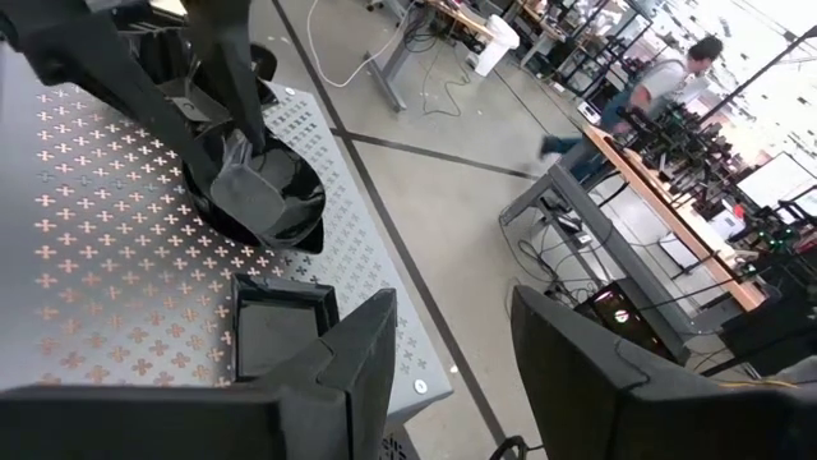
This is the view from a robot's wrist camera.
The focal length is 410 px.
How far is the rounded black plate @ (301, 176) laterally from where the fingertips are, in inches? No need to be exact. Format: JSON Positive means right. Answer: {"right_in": -3}
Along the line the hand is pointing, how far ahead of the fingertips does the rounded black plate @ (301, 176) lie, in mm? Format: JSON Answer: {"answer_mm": 178}
